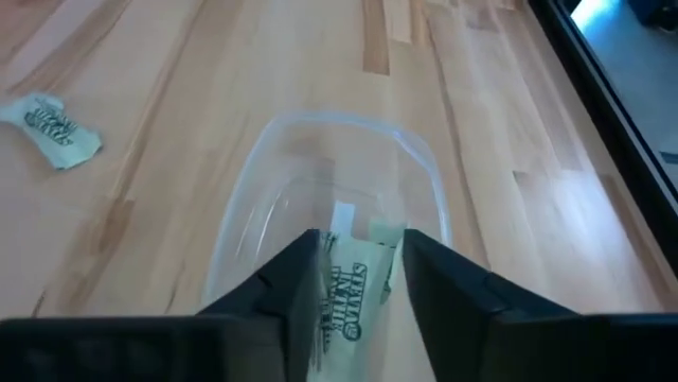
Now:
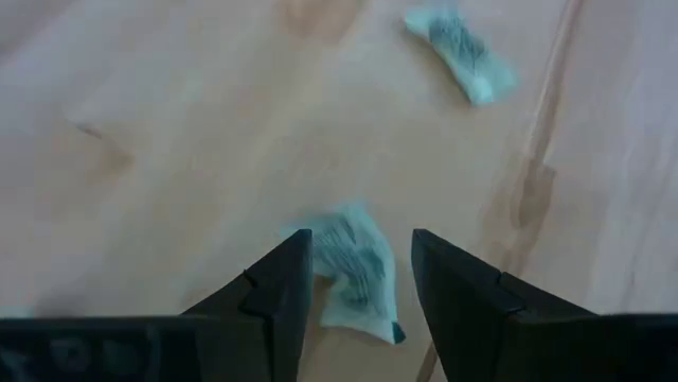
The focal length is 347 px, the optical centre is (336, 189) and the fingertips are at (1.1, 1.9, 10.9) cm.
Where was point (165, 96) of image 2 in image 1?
out of view
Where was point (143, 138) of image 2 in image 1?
out of view
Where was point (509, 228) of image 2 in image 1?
[88, 256]
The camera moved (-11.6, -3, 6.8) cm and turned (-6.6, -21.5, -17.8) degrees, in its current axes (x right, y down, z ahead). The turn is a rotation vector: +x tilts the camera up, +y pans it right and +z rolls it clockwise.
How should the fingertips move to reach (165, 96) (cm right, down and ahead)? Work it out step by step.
Match in image 1: out of view, so can't triangulate
Depth ≈ 15.2 cm
Right of the camera = (x - centre x) · depth / focal length = (165 - 336) · 15.2 / 347 = -7.5 cm
Down from the camera = (y - centre y) · depth / focal length = (96 - 189) · 15.2 / 347 = -4.1 cm
Offset = (right, down, depth) - fingertips = (-7.5, -4.1, 15.2) - (1.1, 1.9, 10.9) = (-8.6, -6.0, 4.3) cm
Between the fingers? no
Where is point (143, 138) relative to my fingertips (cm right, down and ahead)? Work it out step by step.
Match in image 1: out of view, so can't triangulate
Depth ≈ 14.3 cm
Right of the camera = (x - centre x) · depth / focal length = (143 - 336) · 14.3 / 347 = -8.0 cm
Down from the camera = (y - centre y) · depth / focal length = (138 - 189) · 14.3 / 347 = -2.1 cm
Offset = (right, down, depth) - fingertips = (-8.0, -2.1, 14.3) - (1.1, 1.9, 10.9) = (-9.1, -4.0, 3.4) cm
Between the fingers? no
